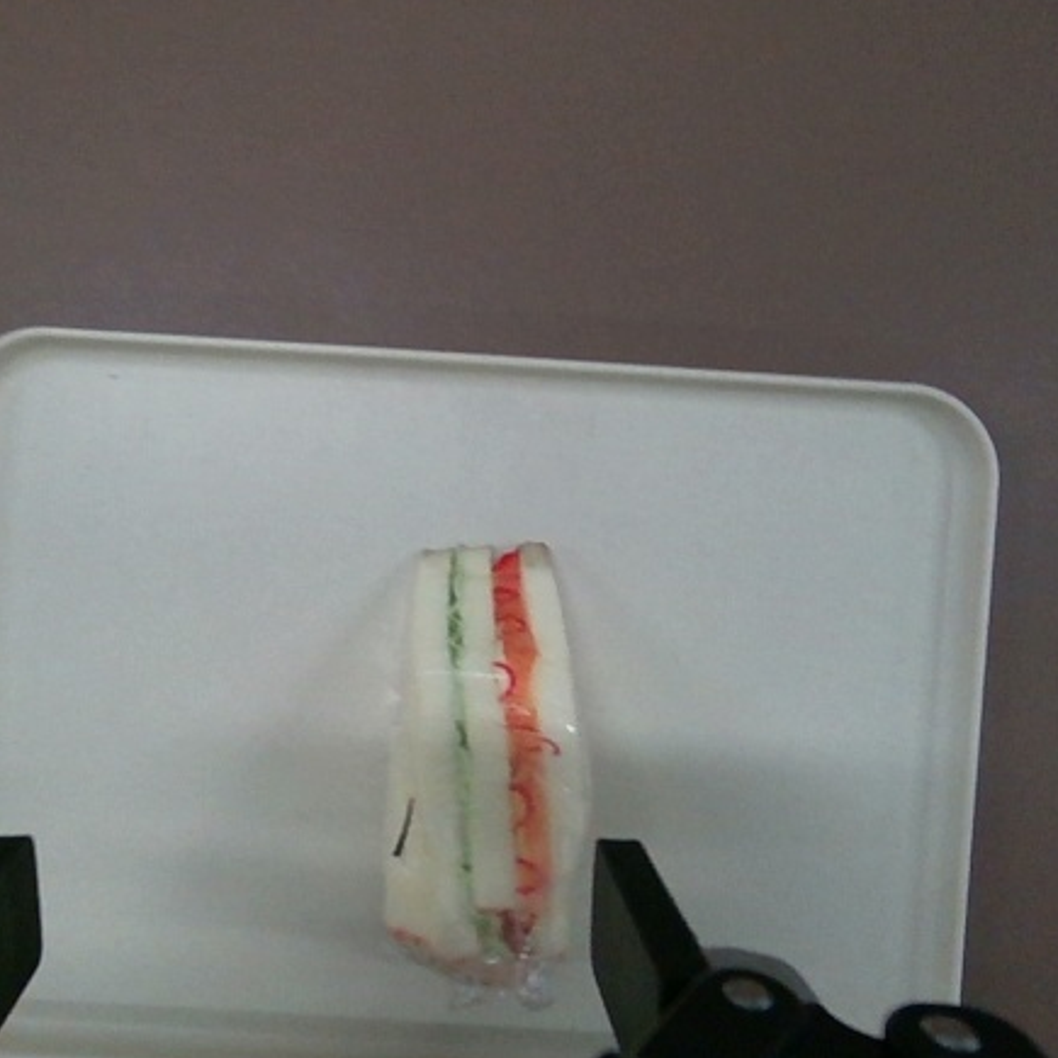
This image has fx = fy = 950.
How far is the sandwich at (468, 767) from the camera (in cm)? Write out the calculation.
True size ≈ 6.8 cm
Opposite edges: (387, 767), (589, 767)
Apparent size = 589 - 387 = 202 px
Distance from the camera = focal length * true size / apparent size = 950 * 6.8 / 202 = 32.0 cm
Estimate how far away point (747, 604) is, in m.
0.350
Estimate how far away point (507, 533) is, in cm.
35.0
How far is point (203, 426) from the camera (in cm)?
34.9
